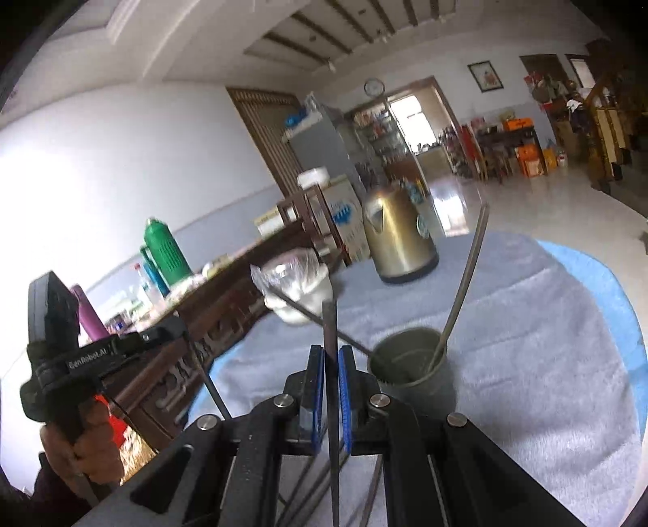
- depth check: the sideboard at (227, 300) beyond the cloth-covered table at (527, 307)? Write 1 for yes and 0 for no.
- 1
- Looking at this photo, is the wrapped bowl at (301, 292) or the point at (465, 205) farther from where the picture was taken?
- The point at (465, 205) sits farther back.
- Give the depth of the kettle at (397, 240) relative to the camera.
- That's 19.8 in.
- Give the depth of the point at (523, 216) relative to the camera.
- It's 67.4 in away.
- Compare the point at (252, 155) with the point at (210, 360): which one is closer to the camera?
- The point at (210, 360) is in front.
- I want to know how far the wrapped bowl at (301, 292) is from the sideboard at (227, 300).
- It's about 11.1 in.
